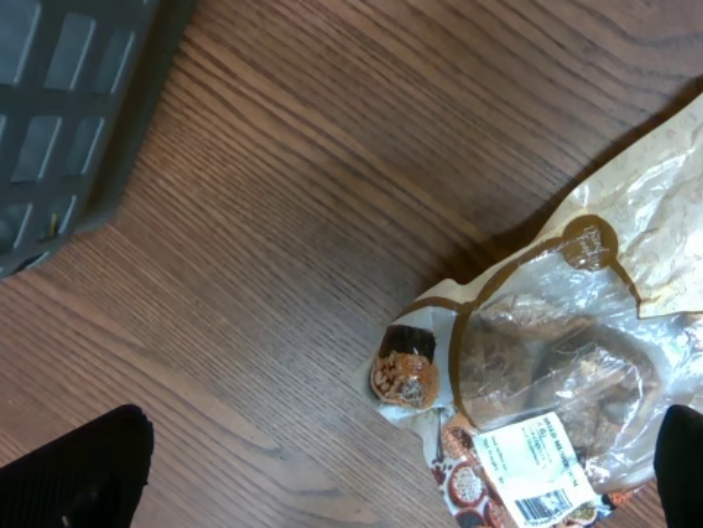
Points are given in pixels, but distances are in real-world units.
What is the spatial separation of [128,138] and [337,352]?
0.477 ft

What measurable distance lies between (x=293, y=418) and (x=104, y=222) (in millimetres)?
145

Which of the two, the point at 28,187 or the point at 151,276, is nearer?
the point at 28,187

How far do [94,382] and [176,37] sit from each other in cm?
20.2

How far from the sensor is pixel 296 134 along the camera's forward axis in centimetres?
22.9

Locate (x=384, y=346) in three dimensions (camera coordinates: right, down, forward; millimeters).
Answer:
(14, 35, 201)

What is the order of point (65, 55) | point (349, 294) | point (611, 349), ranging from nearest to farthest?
point (65, 55) → point (611, 349) → point (349, 294)

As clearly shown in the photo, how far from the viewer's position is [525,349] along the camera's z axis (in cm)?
19.4

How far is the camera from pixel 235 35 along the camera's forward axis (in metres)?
0.229

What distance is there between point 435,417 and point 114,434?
0.494 ft

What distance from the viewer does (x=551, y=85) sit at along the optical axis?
0.192 metres

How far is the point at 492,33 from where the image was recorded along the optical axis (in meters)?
0.195

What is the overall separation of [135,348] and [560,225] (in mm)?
238

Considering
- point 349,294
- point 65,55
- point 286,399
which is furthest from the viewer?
point 286,399

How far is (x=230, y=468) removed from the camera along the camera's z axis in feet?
0.929

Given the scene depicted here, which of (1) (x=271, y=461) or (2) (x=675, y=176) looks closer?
(2) (x=675, y=176)

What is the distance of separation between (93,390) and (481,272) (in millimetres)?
241

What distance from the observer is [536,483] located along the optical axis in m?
0.201

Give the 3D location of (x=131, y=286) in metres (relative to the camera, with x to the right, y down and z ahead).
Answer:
(-0.121, 0.013, 0.275)

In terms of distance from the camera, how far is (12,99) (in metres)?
0.156

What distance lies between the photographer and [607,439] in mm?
193

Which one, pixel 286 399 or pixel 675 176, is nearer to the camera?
pixel 675 176

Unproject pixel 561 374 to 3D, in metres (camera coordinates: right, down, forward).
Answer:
(0.088, 0.046, 0.192)
